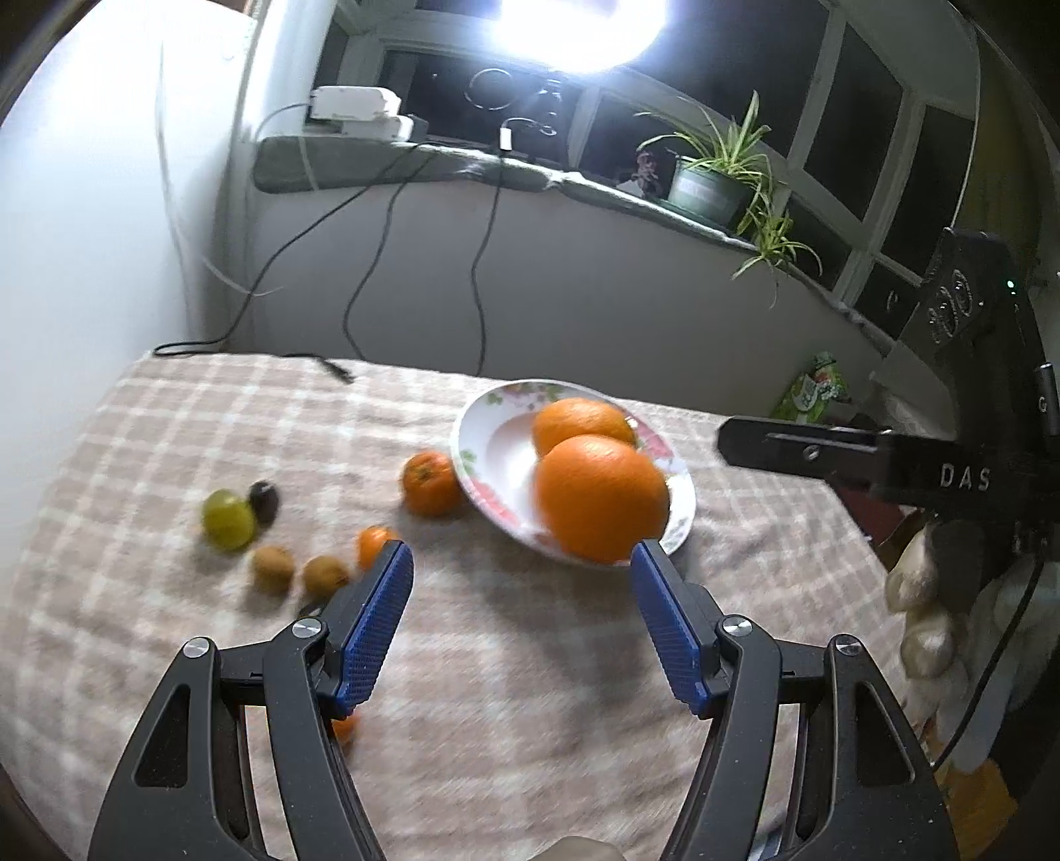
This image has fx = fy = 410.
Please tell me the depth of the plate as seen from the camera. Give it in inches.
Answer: Approximately 11.0 inches
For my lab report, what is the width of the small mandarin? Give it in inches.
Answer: Approximately 1.4 inches
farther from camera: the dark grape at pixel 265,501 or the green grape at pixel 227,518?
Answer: The dark grape
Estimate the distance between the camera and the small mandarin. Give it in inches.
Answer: Approximately 9.2 inches
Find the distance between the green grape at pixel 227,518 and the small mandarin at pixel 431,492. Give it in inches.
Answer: Approximately 4.9 inches
